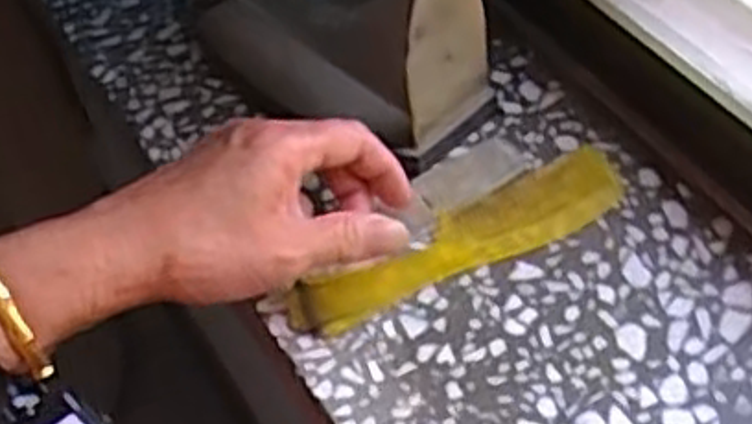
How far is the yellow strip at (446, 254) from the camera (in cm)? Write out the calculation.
Edges: (289, 322), (620, 173)
Physical size ≈ 15.7 cm
Size in pixels = sqrt((620 - 289)^2 + (322 - 173)^2) = 363 px
Focal length ≈ 1110 px
Depth = focal length * physical size / size in pixels = 1110 * 15.7 / 363 = 48.0 cm
